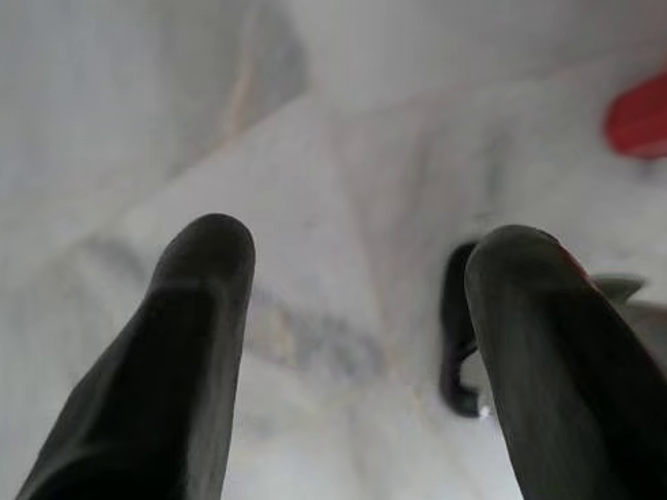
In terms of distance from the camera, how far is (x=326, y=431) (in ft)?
2.166

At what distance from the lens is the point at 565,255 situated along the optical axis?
0.090 m

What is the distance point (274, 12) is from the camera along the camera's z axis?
63.8cm

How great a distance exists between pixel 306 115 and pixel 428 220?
186mm

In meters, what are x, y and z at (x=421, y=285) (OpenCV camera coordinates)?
(0.101, 0.040, 0.644)

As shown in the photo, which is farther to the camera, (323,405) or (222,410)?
(323,405)

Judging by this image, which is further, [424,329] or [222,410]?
[424,329]

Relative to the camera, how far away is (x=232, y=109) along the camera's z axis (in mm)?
646

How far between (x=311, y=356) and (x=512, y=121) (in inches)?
14.03

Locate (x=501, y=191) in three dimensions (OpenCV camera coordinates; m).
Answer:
(0.192, -0.067, 0.634)

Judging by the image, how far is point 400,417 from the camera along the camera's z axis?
0.654 meters

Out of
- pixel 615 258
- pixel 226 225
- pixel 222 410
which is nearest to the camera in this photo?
pixel 222 410

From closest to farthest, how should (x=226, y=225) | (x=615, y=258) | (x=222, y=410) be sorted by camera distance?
(x=222, y=410), (x=226, y=225), (x=615, y=258)

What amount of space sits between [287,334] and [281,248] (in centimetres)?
10.1

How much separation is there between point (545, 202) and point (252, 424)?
0.428 metres

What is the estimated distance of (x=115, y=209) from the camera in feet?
2.174

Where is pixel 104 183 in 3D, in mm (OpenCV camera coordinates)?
(-278, -81, 663)

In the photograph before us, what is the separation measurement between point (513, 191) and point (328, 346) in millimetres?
278

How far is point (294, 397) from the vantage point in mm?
660

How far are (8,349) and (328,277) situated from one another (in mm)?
412

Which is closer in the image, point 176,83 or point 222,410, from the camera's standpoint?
point 222,410

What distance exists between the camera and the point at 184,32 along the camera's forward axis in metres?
0.646

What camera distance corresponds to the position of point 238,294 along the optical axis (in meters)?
0.091
